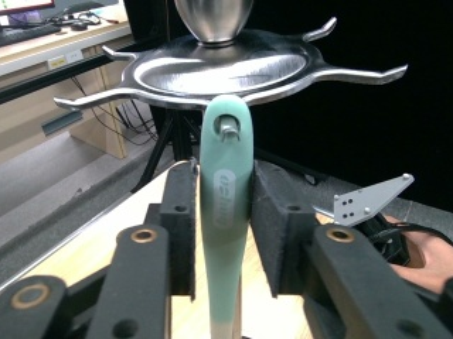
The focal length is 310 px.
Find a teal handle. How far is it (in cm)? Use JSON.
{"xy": [227, 143], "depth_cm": 9.5}
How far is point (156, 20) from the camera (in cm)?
136.2
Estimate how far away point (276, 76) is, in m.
0.109
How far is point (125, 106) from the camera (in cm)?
225.3
